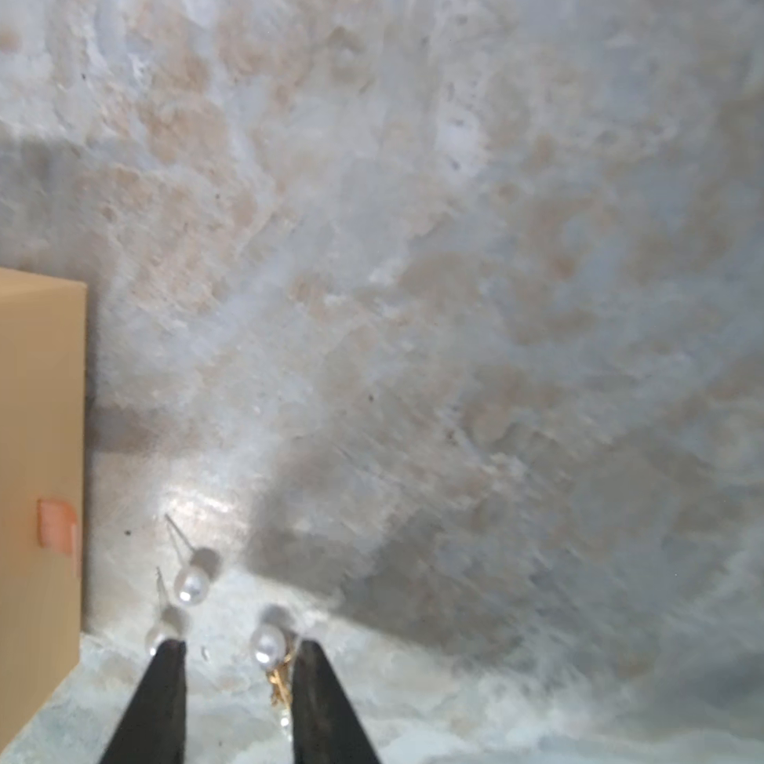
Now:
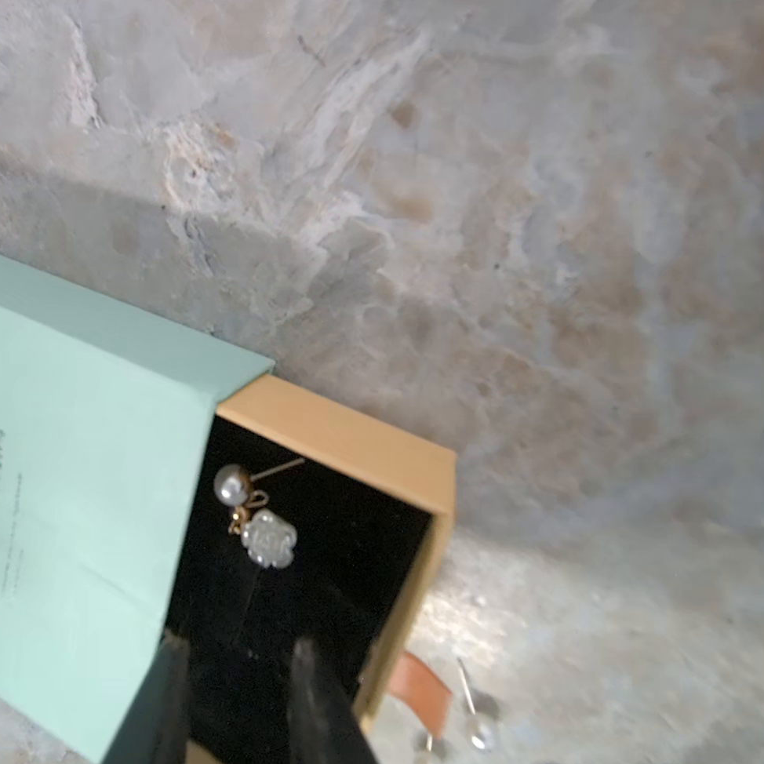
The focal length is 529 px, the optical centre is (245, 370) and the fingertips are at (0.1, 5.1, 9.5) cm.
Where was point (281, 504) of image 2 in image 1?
out of view
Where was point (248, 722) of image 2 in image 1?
out of view
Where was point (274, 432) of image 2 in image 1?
out of view
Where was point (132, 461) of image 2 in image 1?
out of view
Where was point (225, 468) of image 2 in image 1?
out of view
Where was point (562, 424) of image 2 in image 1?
[179, 230]
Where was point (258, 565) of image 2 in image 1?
out of view
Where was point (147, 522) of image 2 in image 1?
out of view
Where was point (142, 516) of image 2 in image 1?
out of view
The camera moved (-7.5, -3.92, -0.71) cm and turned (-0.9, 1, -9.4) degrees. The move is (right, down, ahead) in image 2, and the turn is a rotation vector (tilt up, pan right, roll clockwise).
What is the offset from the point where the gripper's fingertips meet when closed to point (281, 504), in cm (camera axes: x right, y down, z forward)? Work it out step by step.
Match in image 1: out of view, so can't triangulate
Depth ≈ 11.1 cm
Right of the camera ≈ 0.7 cm
Down from the camera ≈ 2.6 cm
Offset = (right, down, depth) − fingertips = (0.7, 2.6, 11.1) − (0.1, 5.1, 9.5) = (0.6, -2.5, 1.6) cm
If I closed now, would that point be between the fingertips? no
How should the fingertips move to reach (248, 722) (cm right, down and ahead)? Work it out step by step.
Match in image 1: out of view, so can't triangulate
Depth ≈ 12.3 cm
Right of the camera ≈ 0.1 cm
Down from the camera ≈ 7.6 cm
Offset = (right, down, depth) − fingertips = (0.1, 7.6, 12.3) − (0.1, 5.1, 9.5) = (0.0, 2.5, 2.8) cm
If I closed now, would that point be between the fingertips? no
